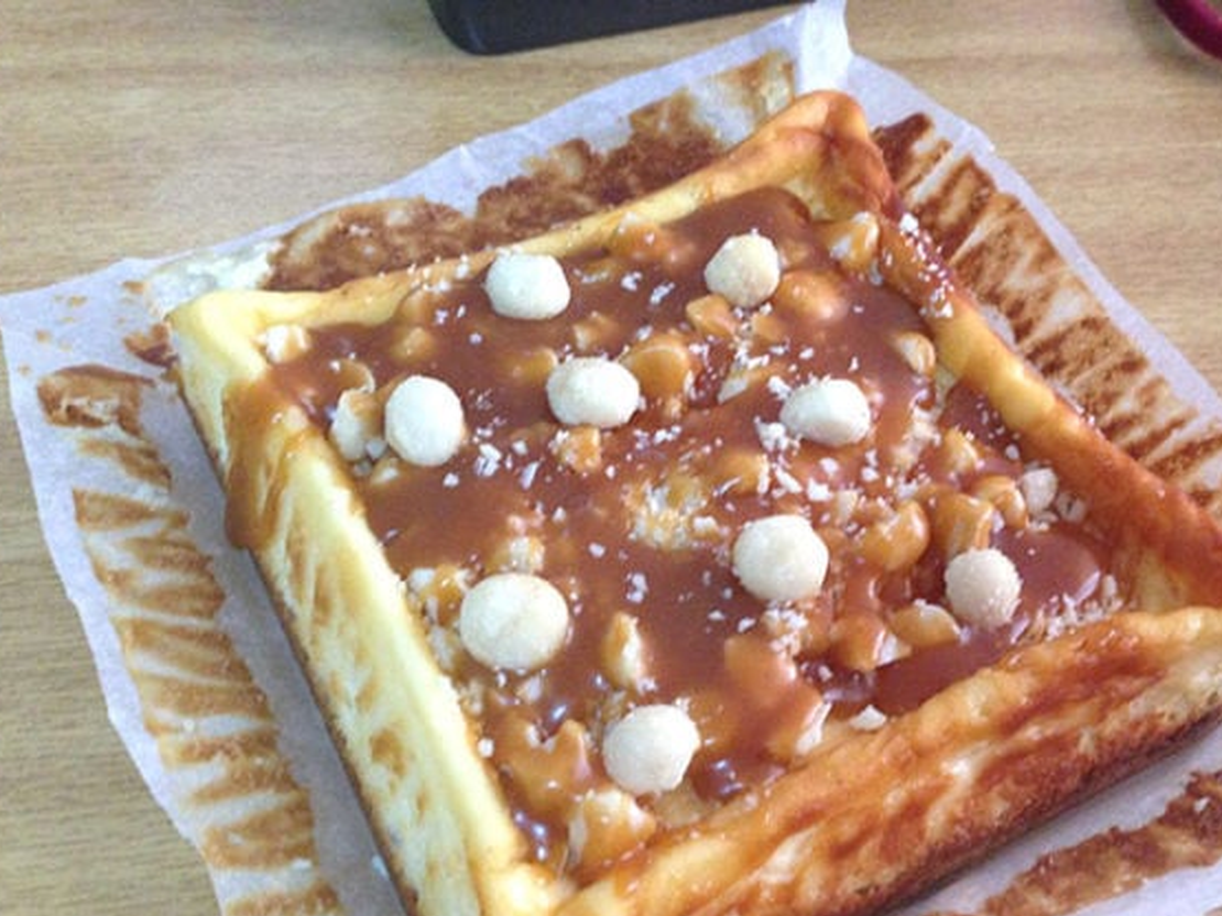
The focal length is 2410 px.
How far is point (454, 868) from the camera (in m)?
0.439
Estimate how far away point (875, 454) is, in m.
0.486
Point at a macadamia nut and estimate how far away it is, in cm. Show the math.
Position in the image: (514, 622)
Edge pixels: (459, 622), (566, 622)
Span in pixels = 566 - 459 = 107 px
Real span ≈ 2.0 cm
Depth = focal length · real span / span in pixels = 2410 · 2.0 / 107 = 45.0 cm
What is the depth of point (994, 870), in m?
0.482
